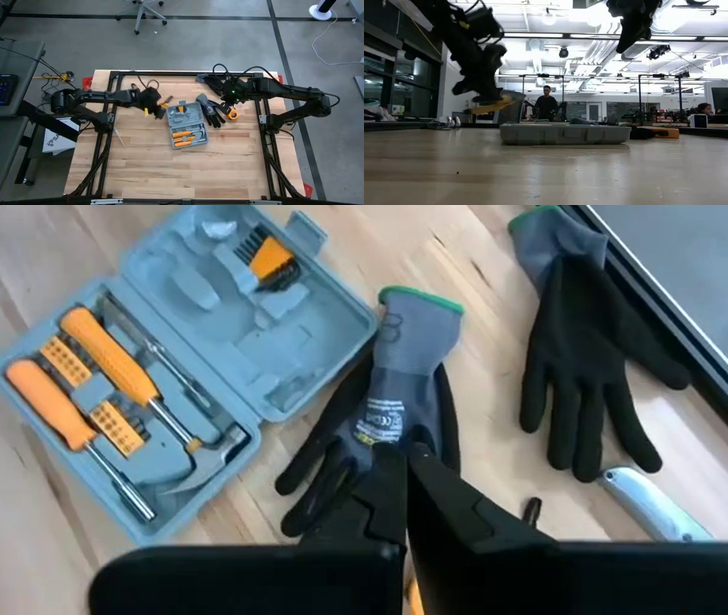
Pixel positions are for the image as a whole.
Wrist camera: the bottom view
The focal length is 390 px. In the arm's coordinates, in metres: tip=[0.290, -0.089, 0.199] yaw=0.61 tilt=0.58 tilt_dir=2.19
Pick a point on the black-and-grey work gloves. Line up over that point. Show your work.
Black-and-grey work gloves: at (376, 428)
Going straight down, the gripper lands at: (388, 478)
Error right in the image ≈ -0.008 m
Error up in the image ≈ 0.039 m
Image right, in the arm's axes = (cos(yaw), sin(yaw)) = (cos(0.61), sin(0.61)) = (0.820, 0.573)
Image up, in the arm's axes = (-sin(yaw), cos(yaw)) = (-0.573, 0.820)
Move = error right × image right + error up × image up = -0.008 × (0.820, 0.573) + 0.039 × (-0.573, 0.820) = (-0.029, 0.027) m
Target = tip + move = (0.290, -0.089) + (-0.029, 0.027) = (0.261, -0.062) m
Distance to move = √((-0.029)² + 0.027²) = 0.040 m
Lined up before moving (within 0.02 m)? 0.040 ≥ 0.02, so no
